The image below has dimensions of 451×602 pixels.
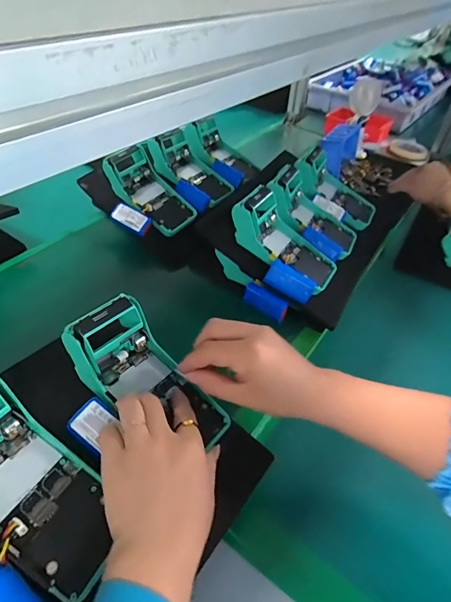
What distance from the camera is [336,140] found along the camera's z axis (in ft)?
2.748

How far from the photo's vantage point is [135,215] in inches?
25.39

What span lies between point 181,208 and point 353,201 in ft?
1.076

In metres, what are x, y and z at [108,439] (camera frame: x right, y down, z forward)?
(-0.091, 0.107, 0.297)

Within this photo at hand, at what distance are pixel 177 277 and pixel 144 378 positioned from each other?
0.372 m

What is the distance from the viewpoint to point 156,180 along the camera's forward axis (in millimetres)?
700

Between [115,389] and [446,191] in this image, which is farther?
[446,191]

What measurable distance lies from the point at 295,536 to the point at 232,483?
0.083 m

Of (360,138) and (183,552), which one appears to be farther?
(360,138)

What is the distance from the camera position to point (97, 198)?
2.295 feet

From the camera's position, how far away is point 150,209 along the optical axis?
2.187 ft

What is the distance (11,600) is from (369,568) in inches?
11.70

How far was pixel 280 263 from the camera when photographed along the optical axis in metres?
0.532

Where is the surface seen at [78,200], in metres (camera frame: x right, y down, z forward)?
(-0.271, -0.185, 0.702)

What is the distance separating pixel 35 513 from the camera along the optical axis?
11.33 inches

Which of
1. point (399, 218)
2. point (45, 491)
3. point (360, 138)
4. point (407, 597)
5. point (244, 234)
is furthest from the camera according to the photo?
point (360, 138)

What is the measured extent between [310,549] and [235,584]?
76 mm

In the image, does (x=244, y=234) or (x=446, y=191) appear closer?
(x=244, y=234)

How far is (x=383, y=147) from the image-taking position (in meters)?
1.080

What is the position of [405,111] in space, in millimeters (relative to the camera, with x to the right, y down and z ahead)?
(561, -591, 1195)

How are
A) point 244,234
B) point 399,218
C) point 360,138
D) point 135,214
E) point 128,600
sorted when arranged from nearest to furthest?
point 128,600
point 244,234
point 135,214
point 399,218
point 360,138

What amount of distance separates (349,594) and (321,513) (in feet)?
0.215

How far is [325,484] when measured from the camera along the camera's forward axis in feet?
1.288
